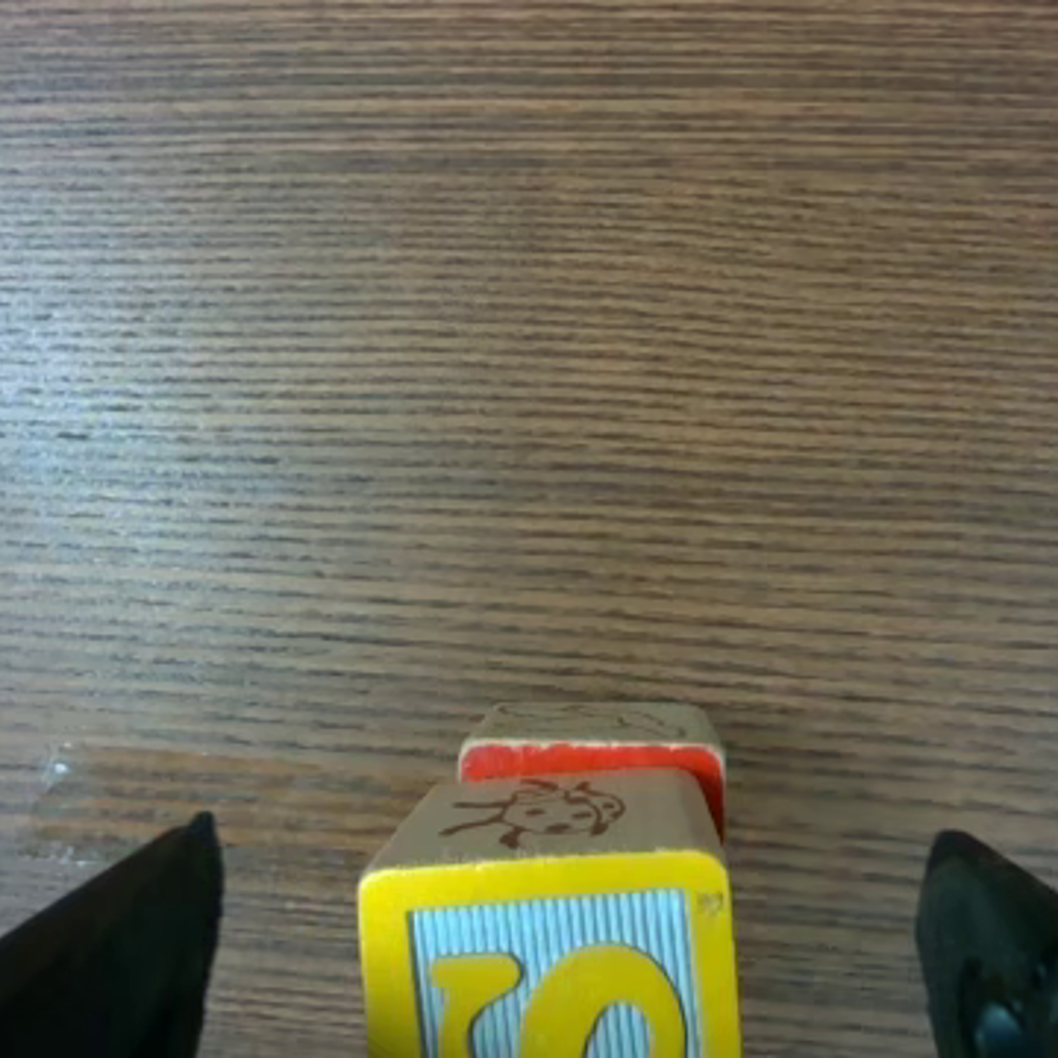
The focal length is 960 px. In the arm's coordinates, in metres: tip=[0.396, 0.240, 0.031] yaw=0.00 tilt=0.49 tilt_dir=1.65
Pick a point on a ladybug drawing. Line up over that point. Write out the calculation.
Ladybug drawing: at (551, 809)
Where the gripper would land: (567, 876)
Offset right in the image ≈ -0.001 m
Offset up in the image ≈ 0.009 m
Image right, in the arm's axes = (cos(yaw), sin(yaw)) = (cos(0.00), sin(0.00)) = (1.000, 0.000)
Image up, in the arm's axes = (-sin(yaw), cos(yaw)) = (0.000, 1.000)
Move = offset right * image right + offset up * image up = -0.001 * (1.000, 0.000) + 0.009 * (0.000, 1.000) = (-0.001, 0.009) m
New position = tip + move = (0.396, 0.240) + (-0.001, 0.009) = (0.395, 0.249) m
Distance to move = sqrt((-0.001)^2 + 0.009^2) = 0.009 m
Lined up already (within 0.02 m)? 0.009 < 0.02, so yes
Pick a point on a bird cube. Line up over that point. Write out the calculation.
Bird cube: at (542, 891)
Where the gripper would land: (567, 876)
Offset right in the image ≈ -0.001 m
Offset up in the image ≈ 0.005 m
Image right, in the arm's axes = (cos(yaw), sin(yaw)) = (cos(0.00), sin(0.00)) = (1.000, 0.000)
Image up, in the arm's axes = (-sin(yaw), cos(yaw)) = (0.000, 1.000)
Move = offset right * image right + offset up * image up = -0.001 * (1.000, 0.000) + 0.005 * (0.000, 1.000) = (-0.001, 0.005) m
New position = tip + move = (0.396, 0.240) + (-0.001, 0.005) = (0.395, 0.245) m
Distance to move = sqrt((-0.001)^2 + 0.005^2) = 0.005 m
Lined up already (within 0.02 m)? 0.005 < 0.02, so yes
